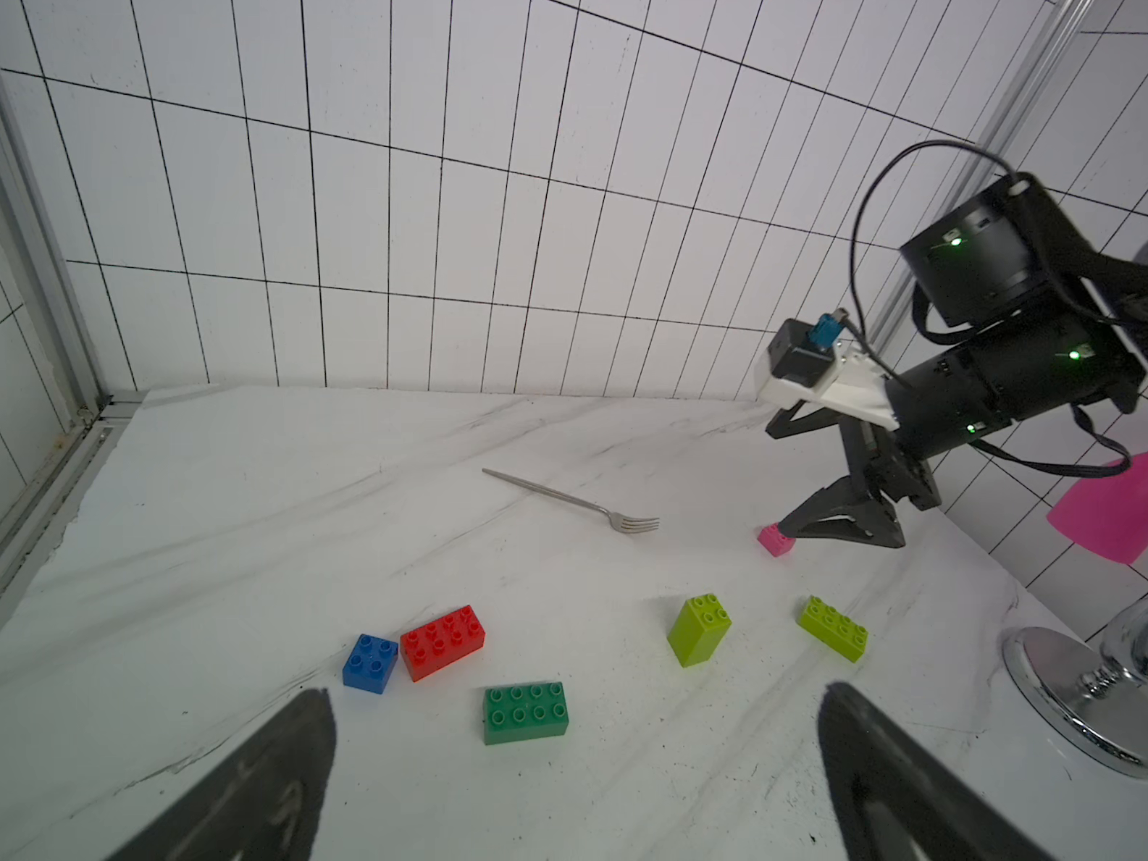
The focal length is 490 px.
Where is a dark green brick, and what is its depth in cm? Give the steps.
Pixel: (525, 711)
Edges: (483, 717), (567, 708)
Size in pixels = sqrt((567 - 483)^2 + (717 - 708)^2) = 84 px
Real size ≈ 6.5 cm
Distance = focal length * real size / size in pixels = 490 * 6.5 / 84 = 37.9 cm
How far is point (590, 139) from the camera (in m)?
0.599
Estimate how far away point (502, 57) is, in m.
0.527
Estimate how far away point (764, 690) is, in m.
0.453
